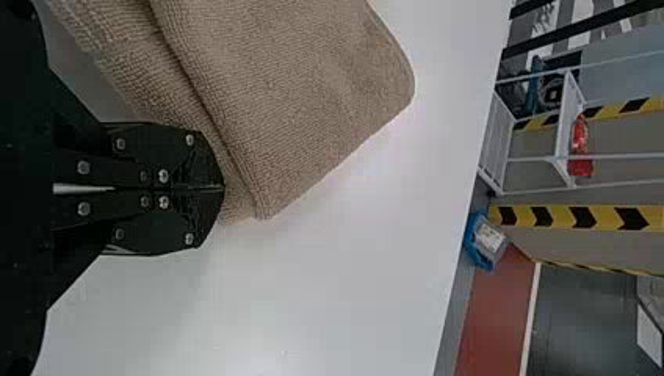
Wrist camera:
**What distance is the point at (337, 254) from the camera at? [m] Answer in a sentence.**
In camera coordinates, the point at (337, 254) has a depth of 0.28 metres.

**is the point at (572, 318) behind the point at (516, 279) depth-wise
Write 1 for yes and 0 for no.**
1

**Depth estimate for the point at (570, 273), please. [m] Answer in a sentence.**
Measured from the camera, the point at (570, 273) is 3.07 metres away.

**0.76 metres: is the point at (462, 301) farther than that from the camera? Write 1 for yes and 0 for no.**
1

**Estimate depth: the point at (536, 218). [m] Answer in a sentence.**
The point at (536, 218) sits 1.90 metres from the camera.

